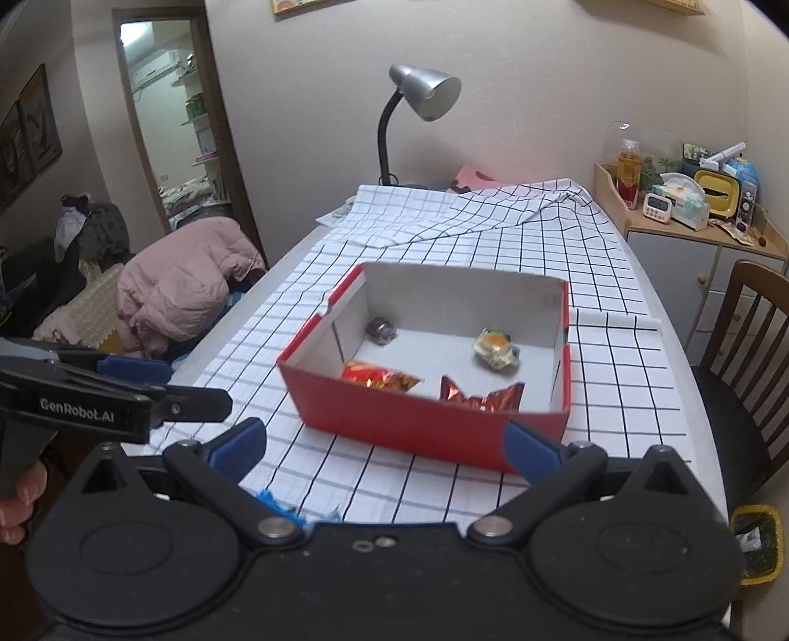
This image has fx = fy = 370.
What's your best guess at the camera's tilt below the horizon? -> 36 deg.
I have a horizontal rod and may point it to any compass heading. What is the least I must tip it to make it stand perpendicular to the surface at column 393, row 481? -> 90 deg.
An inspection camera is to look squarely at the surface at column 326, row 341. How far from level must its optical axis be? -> 1 deg.
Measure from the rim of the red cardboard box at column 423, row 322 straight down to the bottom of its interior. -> 10.3 centimetres.
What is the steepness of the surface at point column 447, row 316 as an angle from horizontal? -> 86 deg.
